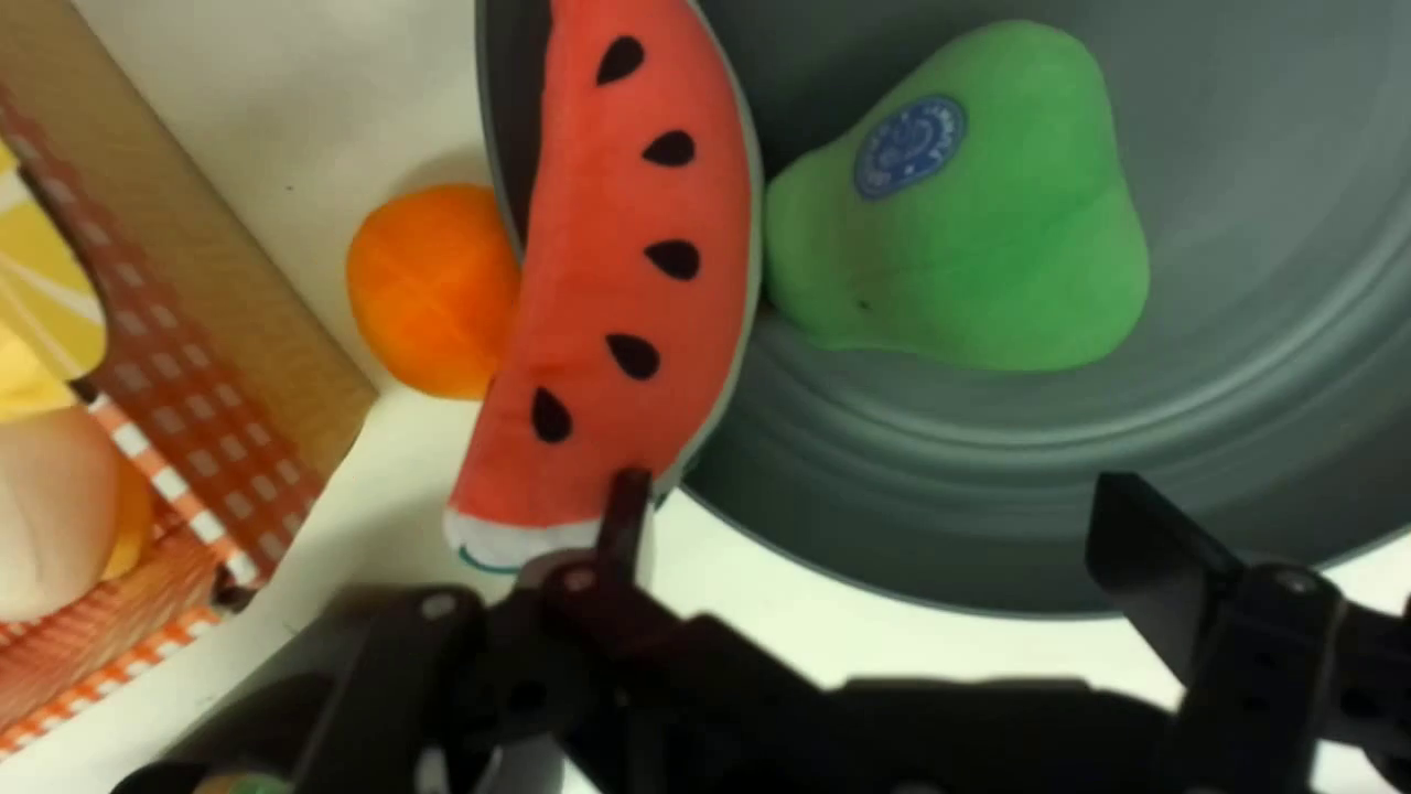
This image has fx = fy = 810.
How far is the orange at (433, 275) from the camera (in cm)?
20.1
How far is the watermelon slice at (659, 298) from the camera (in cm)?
16.8
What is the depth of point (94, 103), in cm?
20.3
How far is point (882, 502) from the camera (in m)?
0.224
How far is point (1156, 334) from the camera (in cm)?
20.8
